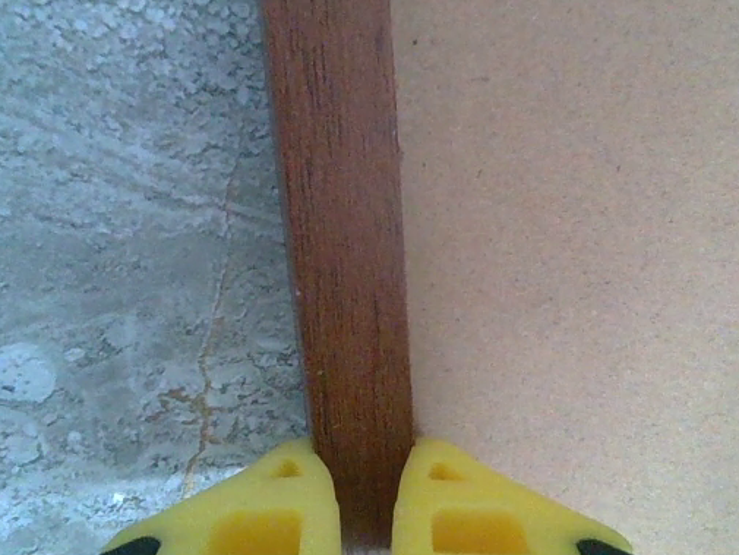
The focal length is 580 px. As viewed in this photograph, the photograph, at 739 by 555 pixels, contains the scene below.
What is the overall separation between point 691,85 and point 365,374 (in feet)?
0.24

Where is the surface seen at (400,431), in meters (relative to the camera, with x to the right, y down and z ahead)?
(0.005, 0.023, 0.087)

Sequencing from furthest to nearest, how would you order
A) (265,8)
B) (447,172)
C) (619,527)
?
(619,527), (447,172), (265,8)

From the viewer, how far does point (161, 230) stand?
3.33 inches

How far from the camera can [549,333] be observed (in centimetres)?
10.4

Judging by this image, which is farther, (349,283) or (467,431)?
(467,431)

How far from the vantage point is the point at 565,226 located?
9.8 cm

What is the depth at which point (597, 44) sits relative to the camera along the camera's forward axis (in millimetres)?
90

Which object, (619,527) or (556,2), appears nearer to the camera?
(556,2)

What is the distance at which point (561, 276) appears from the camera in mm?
101

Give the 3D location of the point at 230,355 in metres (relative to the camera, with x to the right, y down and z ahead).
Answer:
(-0.022, 0.012, 0.093)

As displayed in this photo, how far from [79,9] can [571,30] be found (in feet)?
0.23

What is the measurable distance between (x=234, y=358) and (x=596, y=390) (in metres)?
0.07

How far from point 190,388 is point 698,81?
3.86 inches

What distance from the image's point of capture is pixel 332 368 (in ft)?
0.27

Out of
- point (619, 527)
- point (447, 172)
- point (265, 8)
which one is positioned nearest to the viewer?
point (265, 8)

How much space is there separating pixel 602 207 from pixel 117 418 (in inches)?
3.46

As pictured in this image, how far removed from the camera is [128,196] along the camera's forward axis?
0.08 m

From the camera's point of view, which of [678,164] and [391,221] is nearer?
[391,221]

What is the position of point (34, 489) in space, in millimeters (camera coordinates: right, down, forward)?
(-55, 35, 93)

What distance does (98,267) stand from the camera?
84 mm

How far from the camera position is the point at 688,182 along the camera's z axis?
0.10 metres

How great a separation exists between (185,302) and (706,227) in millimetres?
92
